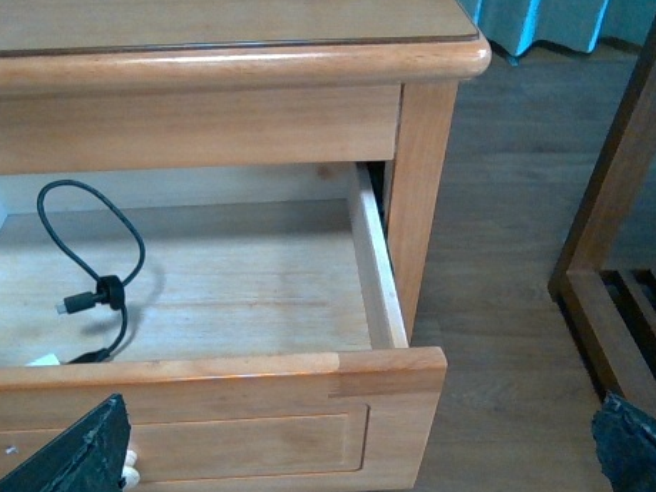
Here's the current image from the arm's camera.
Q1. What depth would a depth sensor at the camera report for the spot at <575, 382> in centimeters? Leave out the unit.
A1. 74.6

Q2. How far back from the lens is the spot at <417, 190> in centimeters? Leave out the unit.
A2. 43.8

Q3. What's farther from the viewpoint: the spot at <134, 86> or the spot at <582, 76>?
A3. spot at <582, 76>

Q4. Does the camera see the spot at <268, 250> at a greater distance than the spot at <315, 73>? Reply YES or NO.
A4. YES.

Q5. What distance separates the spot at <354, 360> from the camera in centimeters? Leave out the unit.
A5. 28.8

